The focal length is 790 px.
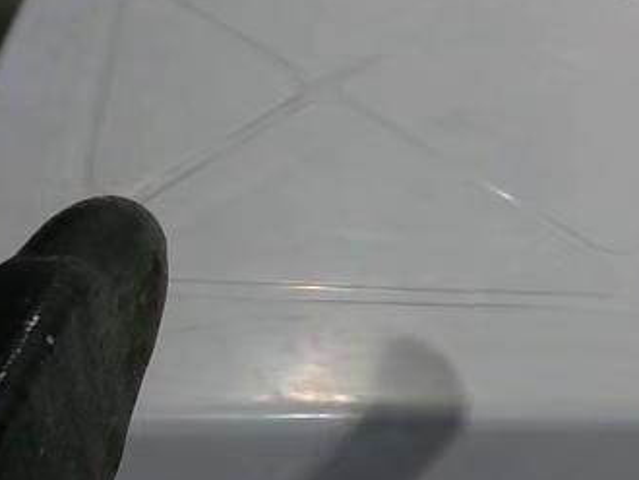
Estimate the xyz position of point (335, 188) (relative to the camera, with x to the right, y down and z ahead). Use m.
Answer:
(0.004, -0.014, 0.212)

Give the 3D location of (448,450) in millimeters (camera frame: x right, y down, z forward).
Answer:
(26, 42, 161)

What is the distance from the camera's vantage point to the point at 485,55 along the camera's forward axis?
11.80 inches

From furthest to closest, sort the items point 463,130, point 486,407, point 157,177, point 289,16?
point 289,16 → point 463,130 → point 157,177 → point 486,407

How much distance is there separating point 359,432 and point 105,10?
0.613 feet

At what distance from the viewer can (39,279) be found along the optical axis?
0.250 ft

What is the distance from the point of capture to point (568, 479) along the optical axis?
171 millimetres

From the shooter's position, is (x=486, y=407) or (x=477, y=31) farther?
(x=477, y=31)

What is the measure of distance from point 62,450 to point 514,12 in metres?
0.315

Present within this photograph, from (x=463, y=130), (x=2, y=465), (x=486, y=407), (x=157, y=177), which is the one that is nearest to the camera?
(x=2, y=465)

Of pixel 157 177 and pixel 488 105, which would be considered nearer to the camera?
pixel 157 177

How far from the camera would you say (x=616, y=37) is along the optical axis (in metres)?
0.340

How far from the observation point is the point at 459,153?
0.782 feet

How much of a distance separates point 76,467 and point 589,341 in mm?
138

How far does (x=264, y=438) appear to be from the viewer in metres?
0.150

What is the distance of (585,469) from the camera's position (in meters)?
0.171

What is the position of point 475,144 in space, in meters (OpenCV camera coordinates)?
(0.049, -0.030, 0.244)

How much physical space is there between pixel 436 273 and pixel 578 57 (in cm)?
16.7

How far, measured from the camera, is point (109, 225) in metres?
0.095

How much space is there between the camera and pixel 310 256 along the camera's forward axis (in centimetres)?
18.9

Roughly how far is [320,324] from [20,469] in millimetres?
110

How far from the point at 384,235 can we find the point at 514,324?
4.0 centimetres
